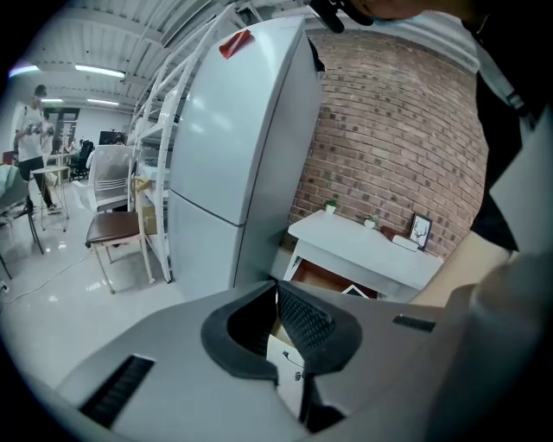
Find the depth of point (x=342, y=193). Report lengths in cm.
76.6 centimeters
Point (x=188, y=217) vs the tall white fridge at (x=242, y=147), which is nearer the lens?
the tall white fridge at (x=242, y=147)
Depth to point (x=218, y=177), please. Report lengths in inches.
15.0 inches
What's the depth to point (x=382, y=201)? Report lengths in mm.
661 millimeters
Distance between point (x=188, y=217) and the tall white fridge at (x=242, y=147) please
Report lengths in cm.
37.0 centimeters
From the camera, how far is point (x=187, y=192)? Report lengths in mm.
465 millimeters
